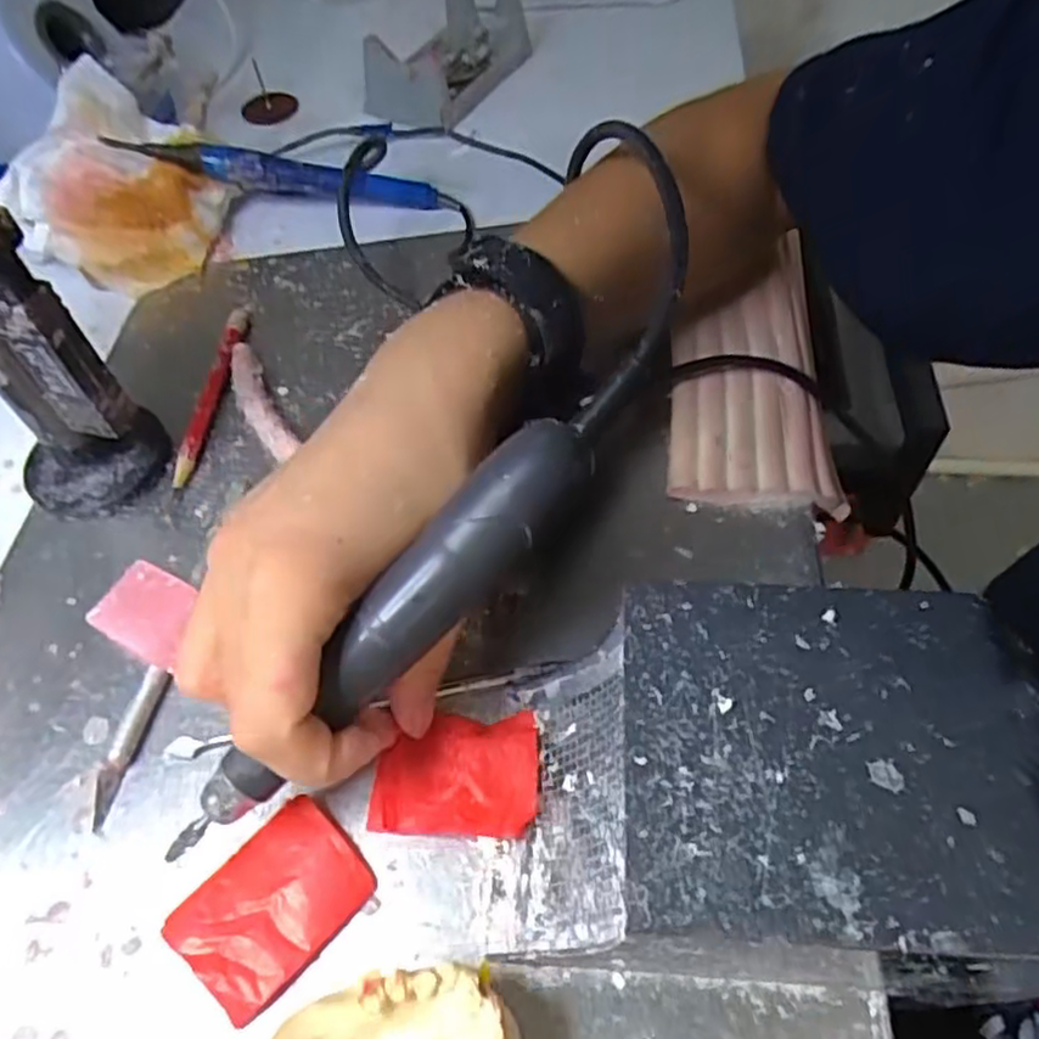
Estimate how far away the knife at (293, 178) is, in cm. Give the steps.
Opposite edges: (100, 139), (443, 205)
Real span across the line of sight: about 18.9 cm
Apparent span = sqrt((443 - 100)^2 + (205 - 139)^2) = 349 px
Focal length: about 800 px
Distance from the camera = focal length * real span / apparent span = 800 * 18.9 / 349 = 43.3 cm
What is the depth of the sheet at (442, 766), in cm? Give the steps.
Opposite edges: (375, 774), (540, 774)
Real span across the line of sight: about 5.4 cm
Apparent span = 540 - 375 = 165 px
Distance from the camera = focal length * real span / apparent span = 800 * 5.4 / 165 = 26.2 cm
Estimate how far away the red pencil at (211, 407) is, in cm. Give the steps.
Opposite edges: (244, 308), (174, 490)
Real span across the line of sight: about 9.0 cm
Apparent span = sqrt((244 - 174)^2 + (490 - 308)^2) = 195 px
Distance from the camera = focal length * real span / apparent span = 800 * 9.0 / 195 = 36.9 cm
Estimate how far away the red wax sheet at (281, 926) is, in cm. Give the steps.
Opposite edges: (198, 979), (349, 836)
Real span across the line of sight: about 6.3 cm
Apparent span = sqrt((349 - 198)^2 + (979 - 836)^2) = 208 px
Distance from the camera = focal length * real span / apparent span = 800 * 6.3 / 208 = 24.2 cm
